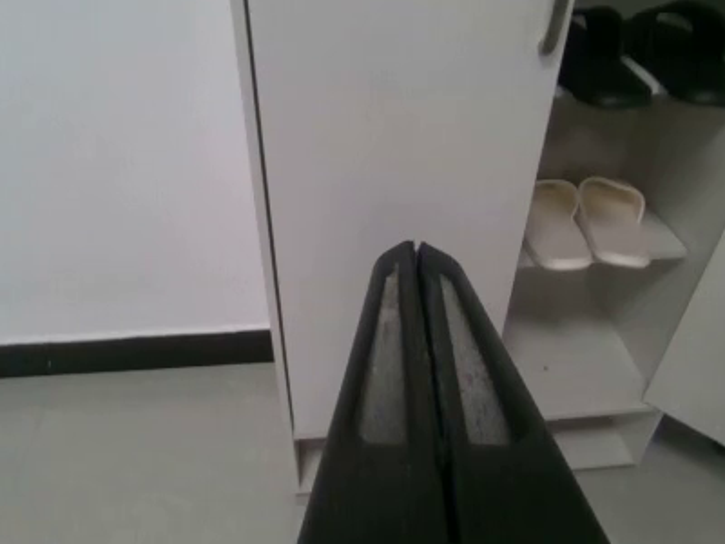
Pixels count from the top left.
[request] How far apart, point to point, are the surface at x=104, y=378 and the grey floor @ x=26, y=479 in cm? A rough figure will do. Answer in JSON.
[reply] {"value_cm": 19}
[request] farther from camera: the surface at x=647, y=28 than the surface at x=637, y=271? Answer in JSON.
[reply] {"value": false}
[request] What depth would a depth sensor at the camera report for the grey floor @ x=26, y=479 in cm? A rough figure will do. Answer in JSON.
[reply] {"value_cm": 88}
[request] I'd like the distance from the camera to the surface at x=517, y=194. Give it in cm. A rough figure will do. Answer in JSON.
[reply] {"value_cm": 56}
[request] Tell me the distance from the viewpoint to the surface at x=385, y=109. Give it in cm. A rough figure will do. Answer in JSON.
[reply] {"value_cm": 49}
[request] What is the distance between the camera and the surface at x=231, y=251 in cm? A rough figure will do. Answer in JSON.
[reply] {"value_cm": 91}
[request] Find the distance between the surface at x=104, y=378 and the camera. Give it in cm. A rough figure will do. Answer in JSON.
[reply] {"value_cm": 101}
